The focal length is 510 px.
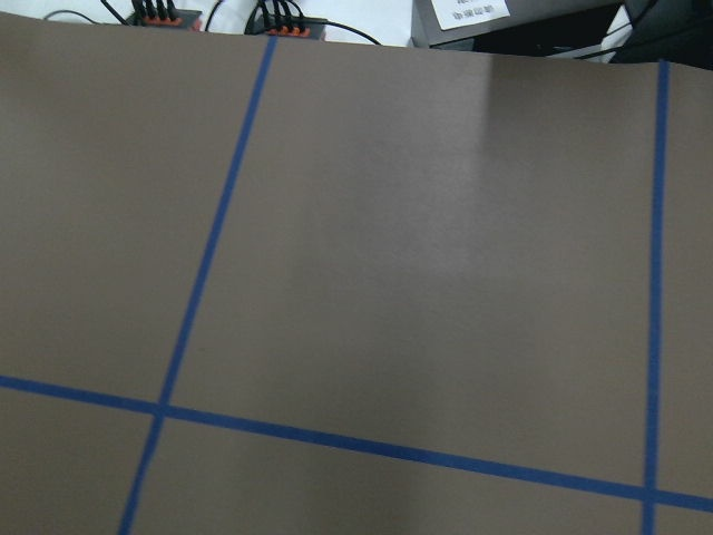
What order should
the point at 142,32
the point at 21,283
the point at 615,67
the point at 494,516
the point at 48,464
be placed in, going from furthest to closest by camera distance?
the point at 142,32 > the point at 615,67 > the point at 21,283 > the point at 48,464 > the point at 494,516

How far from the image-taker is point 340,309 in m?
0.46

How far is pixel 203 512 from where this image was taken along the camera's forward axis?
0.41m

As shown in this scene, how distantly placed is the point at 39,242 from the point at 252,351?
24.0 cm

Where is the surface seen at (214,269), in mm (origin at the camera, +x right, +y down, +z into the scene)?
(-131, 3, 475)

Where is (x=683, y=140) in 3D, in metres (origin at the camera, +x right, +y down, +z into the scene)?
(0.309, -0.118, 0.484)

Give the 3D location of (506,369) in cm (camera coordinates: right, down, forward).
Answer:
(12.5, 8.7, 43.1)

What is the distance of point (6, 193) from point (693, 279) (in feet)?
2.14

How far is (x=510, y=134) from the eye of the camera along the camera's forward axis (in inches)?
19.62

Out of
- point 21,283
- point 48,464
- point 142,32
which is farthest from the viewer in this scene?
point 142,32

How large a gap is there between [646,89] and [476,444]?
0.38 m

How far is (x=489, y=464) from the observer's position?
1.340 feet

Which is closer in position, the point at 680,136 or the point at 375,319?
the point at 375,319

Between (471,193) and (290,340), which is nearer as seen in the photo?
(290,340)

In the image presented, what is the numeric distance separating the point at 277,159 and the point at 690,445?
0.43 m

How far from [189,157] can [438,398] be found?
0.33m

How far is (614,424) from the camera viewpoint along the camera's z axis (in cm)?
41.2

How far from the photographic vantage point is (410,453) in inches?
16.34

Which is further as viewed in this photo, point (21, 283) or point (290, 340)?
point (21, 283)

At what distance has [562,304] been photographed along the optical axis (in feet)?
1.46

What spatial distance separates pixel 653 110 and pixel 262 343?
43.2 cm

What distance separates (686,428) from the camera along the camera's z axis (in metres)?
0.41

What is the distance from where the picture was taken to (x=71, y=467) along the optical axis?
42.8 cm
